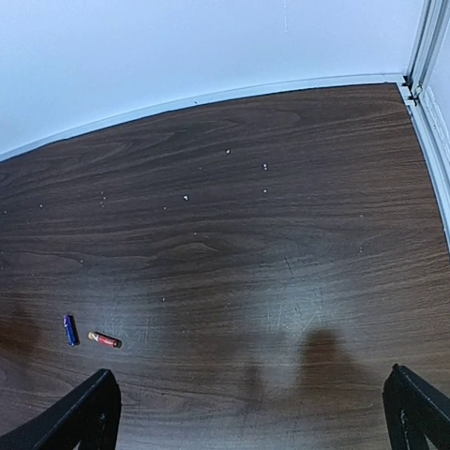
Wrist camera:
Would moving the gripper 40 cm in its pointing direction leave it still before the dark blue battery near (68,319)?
no
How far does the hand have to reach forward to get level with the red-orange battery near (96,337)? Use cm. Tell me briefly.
21.2 cm.
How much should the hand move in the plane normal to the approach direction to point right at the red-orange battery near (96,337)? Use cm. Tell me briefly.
Shift 20.0 cm left and 19.6 cm down.
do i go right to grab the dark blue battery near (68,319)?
no
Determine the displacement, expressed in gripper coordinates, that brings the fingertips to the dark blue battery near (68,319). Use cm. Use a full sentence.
The gripper should go 25.1 cm left, 18.9 cm down and 23.3 cm forward.
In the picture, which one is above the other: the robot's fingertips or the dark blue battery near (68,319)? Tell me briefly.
In the picture, the dark blue battery near (68,319) is above the robot's fingertips.
